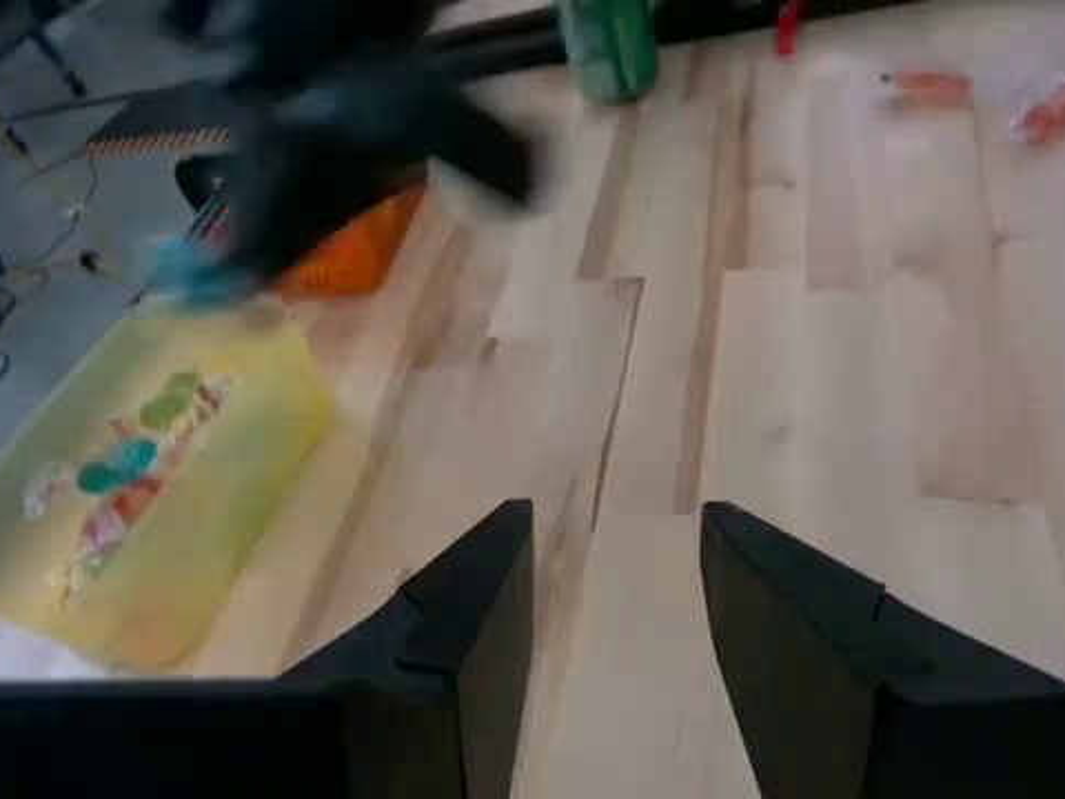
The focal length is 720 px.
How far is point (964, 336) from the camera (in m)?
0.33
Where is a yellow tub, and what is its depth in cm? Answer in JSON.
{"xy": [92, 540], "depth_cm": 35.6}
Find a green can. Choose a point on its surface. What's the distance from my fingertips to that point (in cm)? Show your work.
Where the fingertips would meet: pixel (621, 532), depth ≈ 11.0 cm
Green can: pixel (609, 43), depth ≈ 50.6 cm
Ahead = object depth - fingertip depth = 50.6 - 11.0 = 39.6 cm
Right of the fingertips ≈ 2.9 cm
Down from the fingertips ≈ -27.6 cm
Straight-line distance = √(ahead² + right² + down²) = √(39.6² + 2.9² + (-27.6)²) = 48.4 cm
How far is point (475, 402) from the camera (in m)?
0.39
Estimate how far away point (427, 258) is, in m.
0.49
